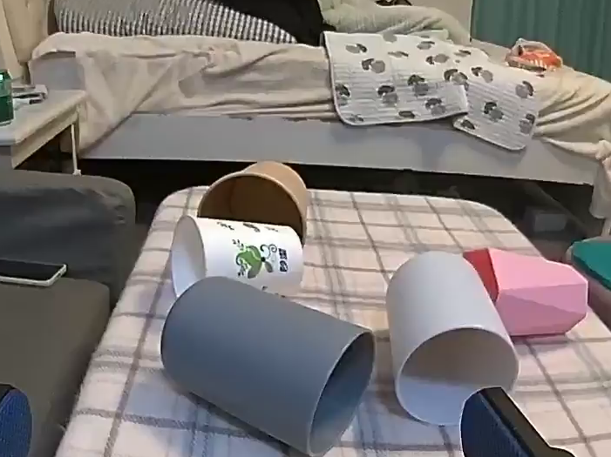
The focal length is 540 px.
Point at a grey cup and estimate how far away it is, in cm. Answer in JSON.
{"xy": [281, 365], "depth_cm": 24.9}
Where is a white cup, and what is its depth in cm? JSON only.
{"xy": [261, 254], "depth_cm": 37.6}
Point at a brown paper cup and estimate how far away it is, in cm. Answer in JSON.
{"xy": [266, 191], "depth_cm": 43.2}
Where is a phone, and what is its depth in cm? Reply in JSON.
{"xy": [0, 270], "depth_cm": 81.4}
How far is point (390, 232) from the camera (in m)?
0.534
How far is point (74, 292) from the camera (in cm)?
78.3
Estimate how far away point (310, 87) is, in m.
1.502
